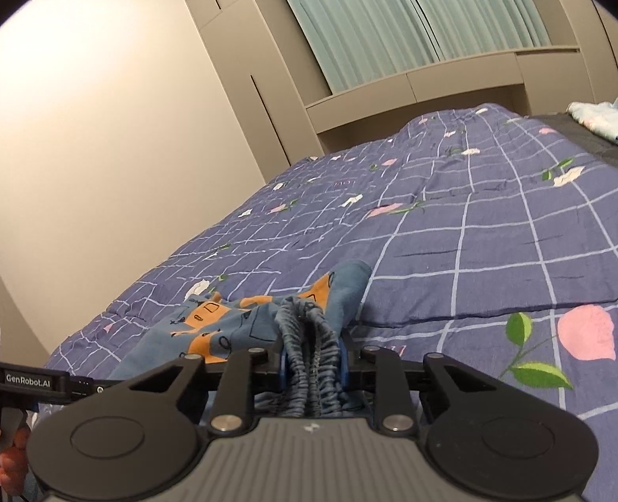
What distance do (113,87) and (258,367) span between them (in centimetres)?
188.9

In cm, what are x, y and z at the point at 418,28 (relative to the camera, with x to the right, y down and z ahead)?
(76.0, -159.8, 152.2)

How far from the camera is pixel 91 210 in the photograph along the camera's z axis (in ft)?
3.789

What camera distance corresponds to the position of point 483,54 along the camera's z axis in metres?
1.127

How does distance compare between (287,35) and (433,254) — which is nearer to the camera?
(433,254)

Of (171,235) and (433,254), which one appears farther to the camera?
(171,235)

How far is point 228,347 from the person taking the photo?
162 millimetres

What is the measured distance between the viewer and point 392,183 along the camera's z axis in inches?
17.70

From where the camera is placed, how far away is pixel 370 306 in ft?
0.664

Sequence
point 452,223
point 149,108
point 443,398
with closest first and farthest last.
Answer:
1. point 443,398
2. point 452,223
3. point 149,108

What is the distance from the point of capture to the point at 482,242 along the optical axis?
8.35 inches

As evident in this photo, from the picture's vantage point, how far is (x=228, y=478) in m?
0.037

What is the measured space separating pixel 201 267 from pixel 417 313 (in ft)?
1.334

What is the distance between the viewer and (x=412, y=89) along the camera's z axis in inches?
56.58

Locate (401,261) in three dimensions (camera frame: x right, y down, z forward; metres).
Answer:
(0.077, 0.008, 0.233)

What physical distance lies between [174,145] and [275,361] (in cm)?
185.0

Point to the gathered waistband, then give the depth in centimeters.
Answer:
(309, 341), 12.4 centimeters

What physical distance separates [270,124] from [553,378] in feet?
7.017
